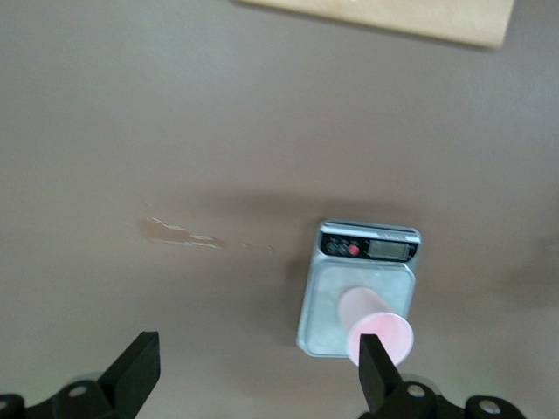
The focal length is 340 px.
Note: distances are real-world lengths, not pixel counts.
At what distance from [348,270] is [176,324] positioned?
256mm

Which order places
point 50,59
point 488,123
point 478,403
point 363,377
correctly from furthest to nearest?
point 488,123
point 50,59
point 363,377
point 478,403

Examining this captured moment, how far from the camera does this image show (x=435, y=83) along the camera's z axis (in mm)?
426

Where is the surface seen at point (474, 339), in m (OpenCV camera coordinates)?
(0.319, 0.209, 0.556)

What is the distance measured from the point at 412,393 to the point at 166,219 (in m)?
0.389

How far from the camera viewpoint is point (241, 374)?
0.525 metres

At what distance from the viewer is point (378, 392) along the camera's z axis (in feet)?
0.392

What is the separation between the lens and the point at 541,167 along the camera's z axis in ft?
1.565

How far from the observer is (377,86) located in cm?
41.9

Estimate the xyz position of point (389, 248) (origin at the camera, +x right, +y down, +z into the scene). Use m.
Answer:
(0.144, 0.047, 0.455)

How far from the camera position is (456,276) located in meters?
0.515

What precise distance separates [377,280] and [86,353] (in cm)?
42.7

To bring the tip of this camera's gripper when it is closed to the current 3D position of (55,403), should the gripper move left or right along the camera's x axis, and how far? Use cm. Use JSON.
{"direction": "left", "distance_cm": 5.7}

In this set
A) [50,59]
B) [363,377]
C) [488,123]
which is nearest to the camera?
[363,377]

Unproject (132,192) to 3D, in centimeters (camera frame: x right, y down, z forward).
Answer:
(-18.8, -2.6, 42.3)

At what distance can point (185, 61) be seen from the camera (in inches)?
15.23

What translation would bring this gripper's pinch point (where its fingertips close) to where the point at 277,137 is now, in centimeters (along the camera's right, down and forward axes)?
(0.4, -15.7, 26.0)

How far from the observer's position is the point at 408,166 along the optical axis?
45.4 centimetres

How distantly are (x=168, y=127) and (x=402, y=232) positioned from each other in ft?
1.082

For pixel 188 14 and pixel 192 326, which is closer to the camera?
pixel 188 14

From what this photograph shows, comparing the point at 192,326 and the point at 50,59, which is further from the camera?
the point at 192,326

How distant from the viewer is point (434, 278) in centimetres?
51.2

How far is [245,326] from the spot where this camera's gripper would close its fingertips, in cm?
35.5

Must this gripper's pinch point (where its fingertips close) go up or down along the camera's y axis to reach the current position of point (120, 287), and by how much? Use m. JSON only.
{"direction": "down", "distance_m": 0.039}

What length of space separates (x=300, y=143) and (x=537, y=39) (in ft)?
1.070

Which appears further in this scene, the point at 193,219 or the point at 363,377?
the point at 193,219

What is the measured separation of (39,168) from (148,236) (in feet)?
0.484
